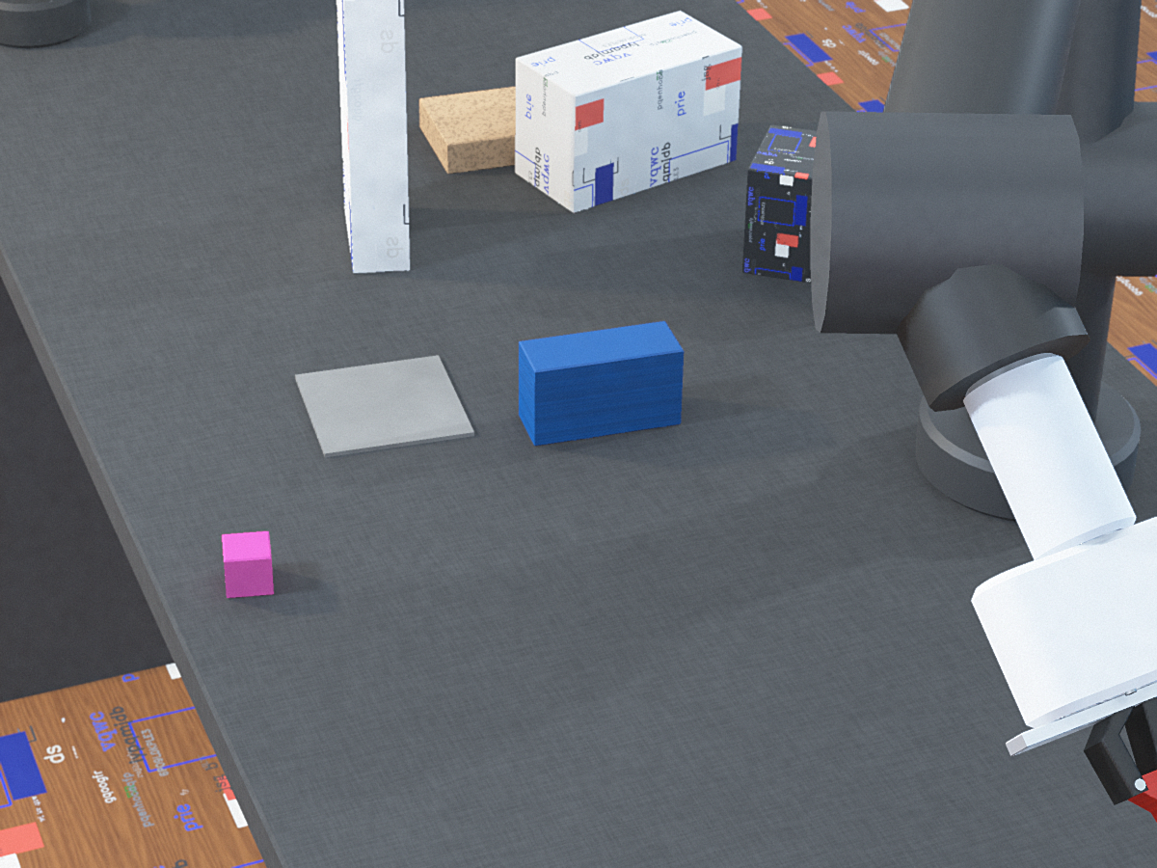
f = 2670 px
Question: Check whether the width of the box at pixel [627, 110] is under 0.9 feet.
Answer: yep

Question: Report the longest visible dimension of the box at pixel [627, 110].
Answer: 0.5 feet

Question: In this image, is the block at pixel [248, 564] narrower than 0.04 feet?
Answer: nope

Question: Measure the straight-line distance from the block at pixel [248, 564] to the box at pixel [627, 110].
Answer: 1.6 feet

